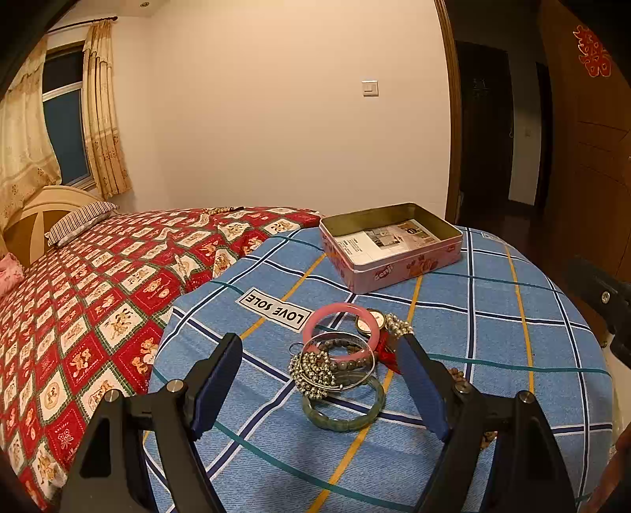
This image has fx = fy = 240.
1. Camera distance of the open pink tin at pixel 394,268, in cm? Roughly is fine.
I'd say 31cm.
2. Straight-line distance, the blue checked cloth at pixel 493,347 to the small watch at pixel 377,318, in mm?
About 140mm.
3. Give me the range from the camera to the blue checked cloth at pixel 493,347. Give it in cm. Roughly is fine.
That's 21cm.
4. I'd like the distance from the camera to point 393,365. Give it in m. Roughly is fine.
Roughly 0.21m from the viewpoint.
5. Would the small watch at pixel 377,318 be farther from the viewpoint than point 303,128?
no
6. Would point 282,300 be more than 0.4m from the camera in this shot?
no
